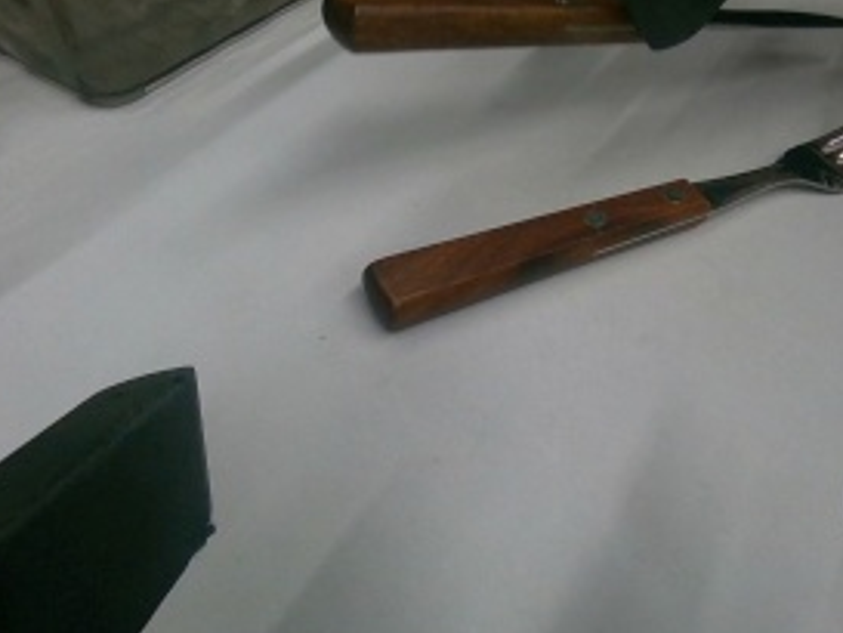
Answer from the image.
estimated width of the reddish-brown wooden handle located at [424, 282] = 14 millimeters.
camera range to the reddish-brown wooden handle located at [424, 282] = 154 millimeters.
